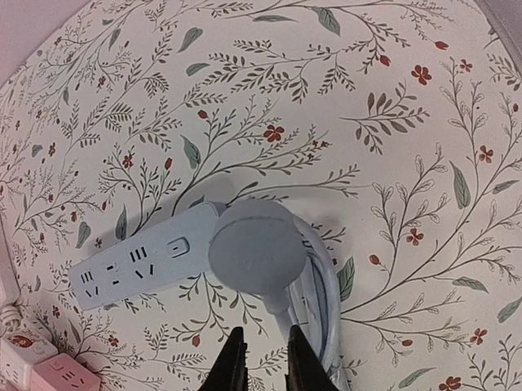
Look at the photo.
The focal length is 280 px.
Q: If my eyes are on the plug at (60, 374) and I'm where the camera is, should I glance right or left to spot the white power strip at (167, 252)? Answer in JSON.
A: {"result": "right"}
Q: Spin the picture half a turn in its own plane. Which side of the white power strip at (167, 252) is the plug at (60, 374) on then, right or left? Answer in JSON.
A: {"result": "right"}
